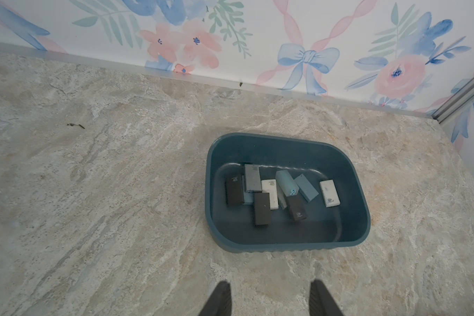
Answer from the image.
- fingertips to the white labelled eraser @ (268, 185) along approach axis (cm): 26.0
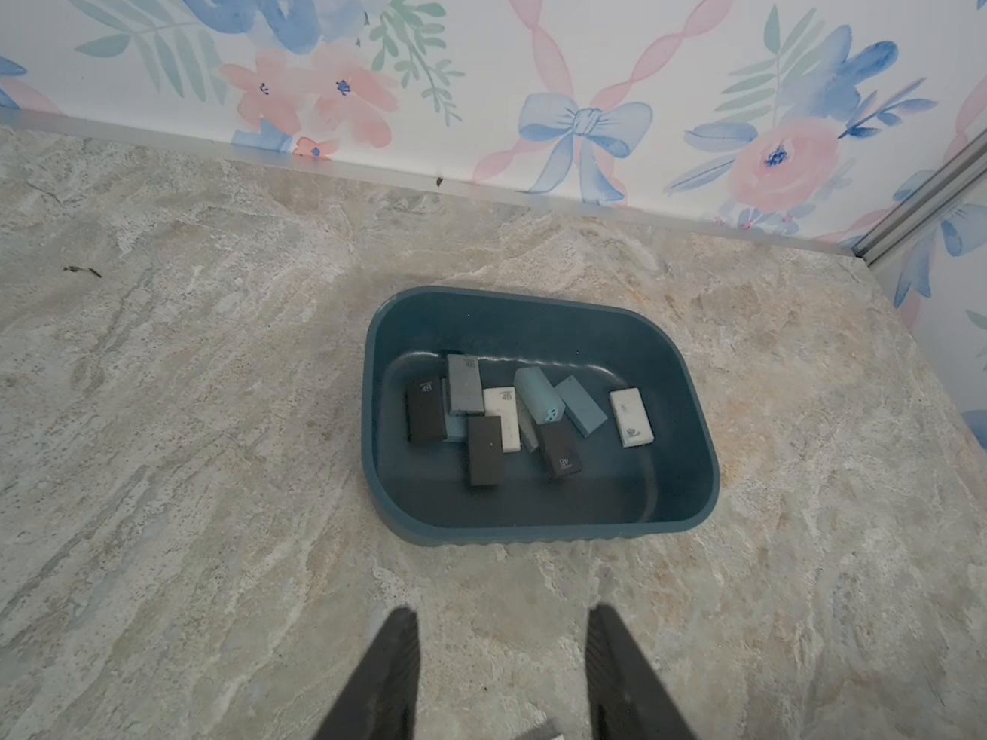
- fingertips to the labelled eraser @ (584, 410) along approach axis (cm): 28.0
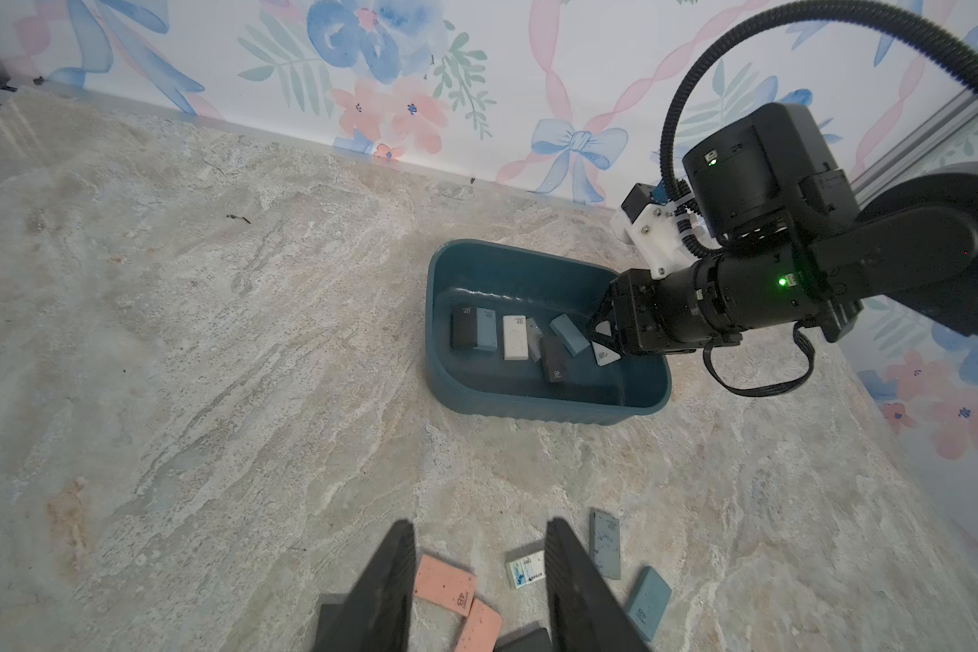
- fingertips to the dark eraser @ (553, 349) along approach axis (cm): 28.3
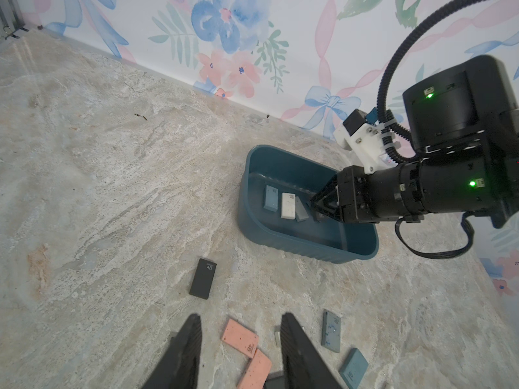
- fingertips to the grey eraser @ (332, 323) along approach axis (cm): 14.7
